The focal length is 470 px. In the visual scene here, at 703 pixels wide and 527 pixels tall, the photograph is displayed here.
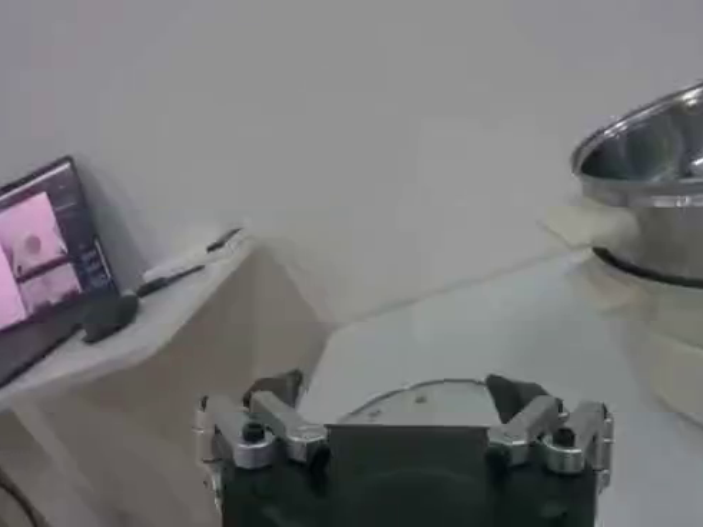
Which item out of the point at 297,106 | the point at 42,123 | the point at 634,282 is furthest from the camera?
the point at 42,123

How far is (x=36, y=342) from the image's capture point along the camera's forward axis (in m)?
0.715

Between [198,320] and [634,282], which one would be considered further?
[198,320]

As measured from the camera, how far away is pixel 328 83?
2.335 feet

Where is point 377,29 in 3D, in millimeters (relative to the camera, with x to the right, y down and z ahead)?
(37, -333, 670)

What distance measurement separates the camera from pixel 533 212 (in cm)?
72.3

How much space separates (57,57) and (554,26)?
76.5cm

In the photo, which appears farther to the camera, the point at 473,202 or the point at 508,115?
the point at 473,202

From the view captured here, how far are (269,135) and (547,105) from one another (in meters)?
0.422

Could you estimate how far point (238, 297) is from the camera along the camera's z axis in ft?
2.909

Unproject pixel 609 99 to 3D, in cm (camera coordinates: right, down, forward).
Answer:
(36.1, -22.9, 64.2)

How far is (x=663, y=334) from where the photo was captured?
0.346 metres

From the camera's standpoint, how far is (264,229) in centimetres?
82.5

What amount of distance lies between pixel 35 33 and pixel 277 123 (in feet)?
1.363

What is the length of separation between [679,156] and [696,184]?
23.2cm

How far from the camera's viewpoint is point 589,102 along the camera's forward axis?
64.9cm

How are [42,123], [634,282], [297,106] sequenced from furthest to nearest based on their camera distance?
[42,123] → [297,106] → [634,282]

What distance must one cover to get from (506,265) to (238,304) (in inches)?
19.17

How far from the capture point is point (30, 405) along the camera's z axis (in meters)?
1.058

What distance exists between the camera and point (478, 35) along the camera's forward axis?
64.5cm

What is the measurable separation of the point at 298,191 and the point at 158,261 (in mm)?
310

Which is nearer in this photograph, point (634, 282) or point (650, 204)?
point (650, 204)

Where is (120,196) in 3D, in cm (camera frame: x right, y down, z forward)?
(-40.8, -11.8, 85.3)
